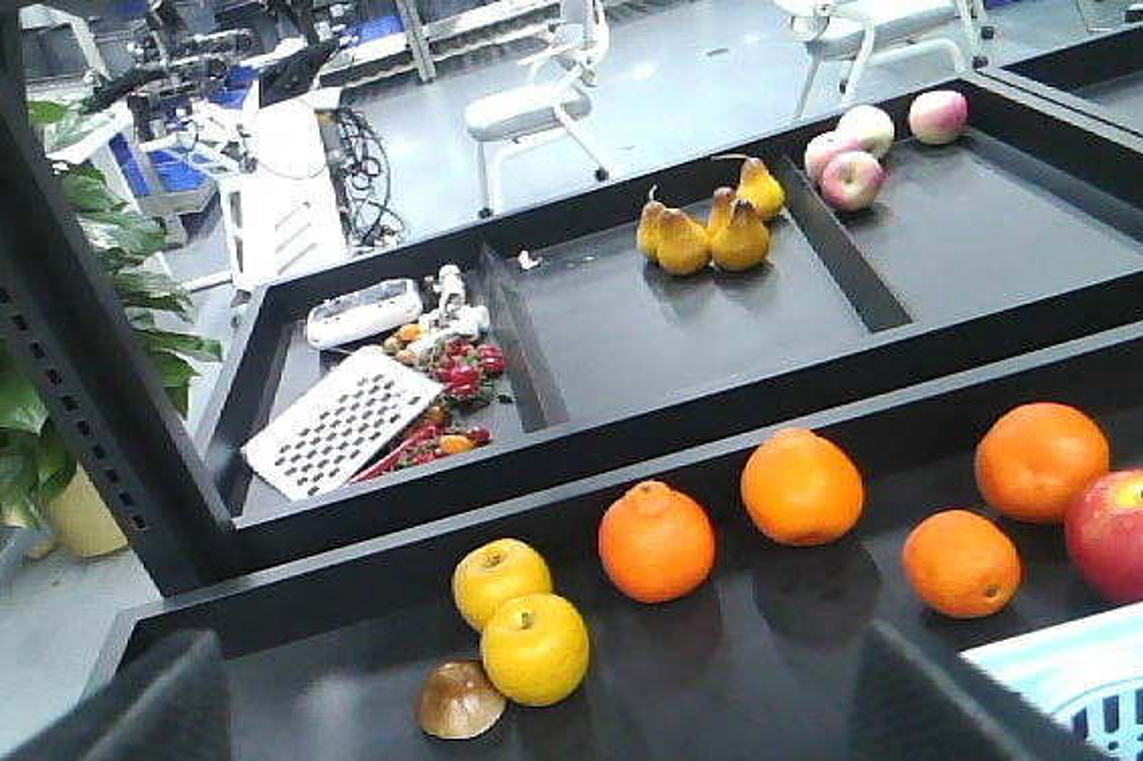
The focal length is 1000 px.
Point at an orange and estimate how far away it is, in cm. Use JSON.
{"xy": [1044, 450], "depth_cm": 73.5}
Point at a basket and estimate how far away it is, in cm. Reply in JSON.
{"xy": [1121, 677], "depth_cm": 49.6}
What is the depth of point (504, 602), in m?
0.783
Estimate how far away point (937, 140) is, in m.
1.465
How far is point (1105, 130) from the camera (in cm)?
120.0
